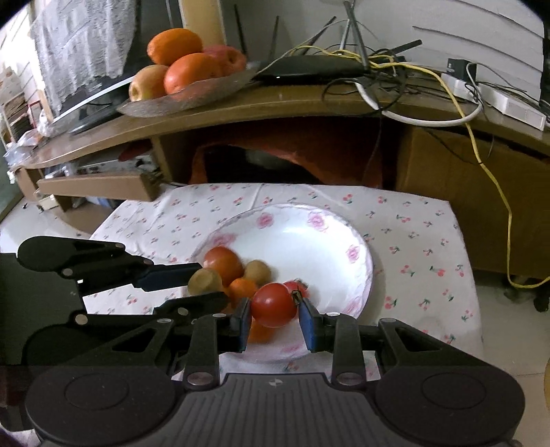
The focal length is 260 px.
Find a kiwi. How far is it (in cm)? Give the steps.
Position in the image: (205, 280)
Endpoints: (187, 284), (221, 278)
Apparent size = sqrt((221 - 187)**2 + (284 - 278)**2) = 35 px
Actual size ~ 2.6 cm
Distance from the camera = focal length * actual size / apparent size = 260 * 2.6 / 35 = 19.3 cm
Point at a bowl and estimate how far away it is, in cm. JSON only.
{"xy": [309, 220], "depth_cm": 28.5}
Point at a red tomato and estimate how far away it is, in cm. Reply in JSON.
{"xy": [274, 304], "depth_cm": 14.0}
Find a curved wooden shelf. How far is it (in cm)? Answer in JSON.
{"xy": [275, 102], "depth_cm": 29.1}
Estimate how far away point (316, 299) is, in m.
0.234
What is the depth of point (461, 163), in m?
0.269
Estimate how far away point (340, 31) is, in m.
0.471
